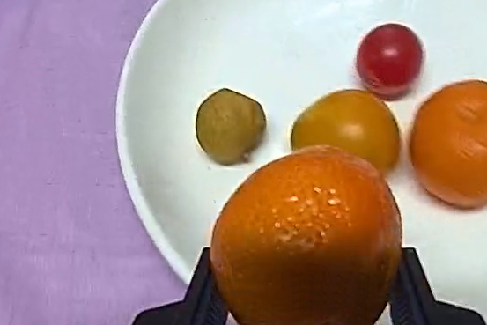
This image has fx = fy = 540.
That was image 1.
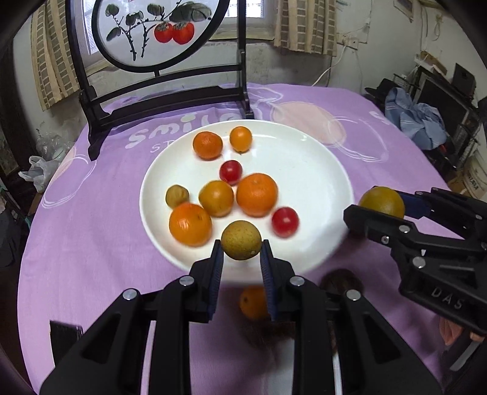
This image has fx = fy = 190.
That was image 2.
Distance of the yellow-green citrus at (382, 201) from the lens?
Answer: about 100 millimeters
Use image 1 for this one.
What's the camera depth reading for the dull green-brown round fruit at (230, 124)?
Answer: about 203 millimeters
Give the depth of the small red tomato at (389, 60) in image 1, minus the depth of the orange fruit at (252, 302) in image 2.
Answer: 89 millimeters
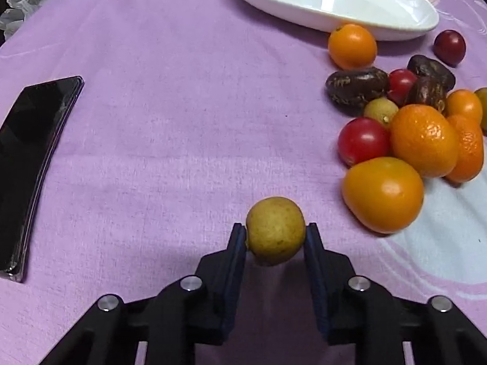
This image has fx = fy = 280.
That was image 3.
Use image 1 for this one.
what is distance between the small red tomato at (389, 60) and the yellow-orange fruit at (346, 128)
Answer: about 47 millimeters
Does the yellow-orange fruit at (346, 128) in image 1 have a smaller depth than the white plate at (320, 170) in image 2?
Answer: yes
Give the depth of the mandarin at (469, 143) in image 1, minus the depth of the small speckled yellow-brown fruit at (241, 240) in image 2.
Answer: 78 millimeters
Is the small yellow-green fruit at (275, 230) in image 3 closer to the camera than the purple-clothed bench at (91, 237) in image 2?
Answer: yes
